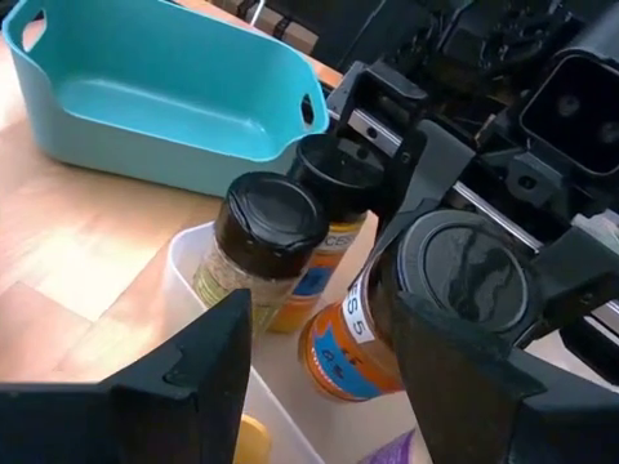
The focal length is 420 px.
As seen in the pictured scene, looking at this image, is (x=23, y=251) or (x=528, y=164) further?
(x=23, y=251)

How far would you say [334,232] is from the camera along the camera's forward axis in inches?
7.96

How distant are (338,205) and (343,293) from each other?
12.6 cm

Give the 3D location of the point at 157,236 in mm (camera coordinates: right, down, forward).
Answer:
(-100, 3, 267)

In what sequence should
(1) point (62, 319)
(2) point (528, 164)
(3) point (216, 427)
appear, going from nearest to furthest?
(3) point (216, 427)
(2) point (528, 164)
(1) point (62, 319)

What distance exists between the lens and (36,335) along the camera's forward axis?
19.3 cm

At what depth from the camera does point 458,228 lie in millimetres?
133

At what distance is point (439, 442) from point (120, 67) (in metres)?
0.372

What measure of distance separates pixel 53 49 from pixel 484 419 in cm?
38.5

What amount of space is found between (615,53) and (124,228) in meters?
0.255

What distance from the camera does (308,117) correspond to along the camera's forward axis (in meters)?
0.347

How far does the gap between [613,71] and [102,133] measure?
0.822ft

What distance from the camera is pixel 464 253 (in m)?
0.130

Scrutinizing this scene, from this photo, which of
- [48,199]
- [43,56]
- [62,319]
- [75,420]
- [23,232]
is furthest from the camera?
[43,56]

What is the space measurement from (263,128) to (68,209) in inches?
7.80

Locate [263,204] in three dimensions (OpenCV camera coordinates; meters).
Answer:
(-0.018, -0.011, 0.165)

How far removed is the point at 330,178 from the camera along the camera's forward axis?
0.606ft

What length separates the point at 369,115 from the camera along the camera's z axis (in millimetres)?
203

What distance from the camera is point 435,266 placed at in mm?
125

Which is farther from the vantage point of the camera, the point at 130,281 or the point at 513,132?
the point at 130,281

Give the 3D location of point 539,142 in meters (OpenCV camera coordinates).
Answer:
(0.090, -0.035, 0.171)

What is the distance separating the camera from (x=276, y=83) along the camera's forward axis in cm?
37.3

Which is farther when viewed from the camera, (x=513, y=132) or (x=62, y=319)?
(x=62, y=319)
